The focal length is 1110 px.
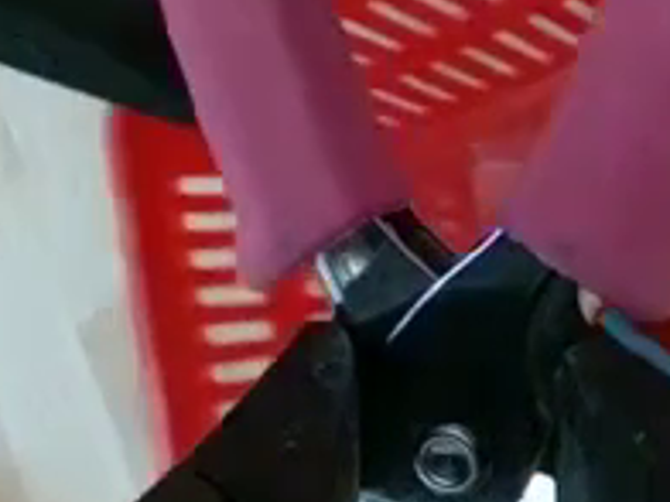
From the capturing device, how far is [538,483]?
10.6 centimetres

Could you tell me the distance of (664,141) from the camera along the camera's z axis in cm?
9.1

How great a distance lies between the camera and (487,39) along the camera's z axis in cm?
18.6

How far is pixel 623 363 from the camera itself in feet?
0.311

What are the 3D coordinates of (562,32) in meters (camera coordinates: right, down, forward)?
(0.039, -0.038, 0.187)

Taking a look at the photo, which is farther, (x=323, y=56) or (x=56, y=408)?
(x=56, y=408)

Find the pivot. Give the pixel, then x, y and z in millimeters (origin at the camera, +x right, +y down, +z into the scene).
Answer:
(442,462), at (10, 19, 104)

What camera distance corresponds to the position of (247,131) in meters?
0.101

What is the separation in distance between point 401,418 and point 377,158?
0.024m

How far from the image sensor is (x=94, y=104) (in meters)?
0.298

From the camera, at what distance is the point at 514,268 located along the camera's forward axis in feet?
0.321

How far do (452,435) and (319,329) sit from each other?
16mm

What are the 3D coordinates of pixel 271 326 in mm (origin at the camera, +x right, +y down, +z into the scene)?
(-12, 14, 209)

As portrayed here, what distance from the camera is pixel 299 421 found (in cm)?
8.2
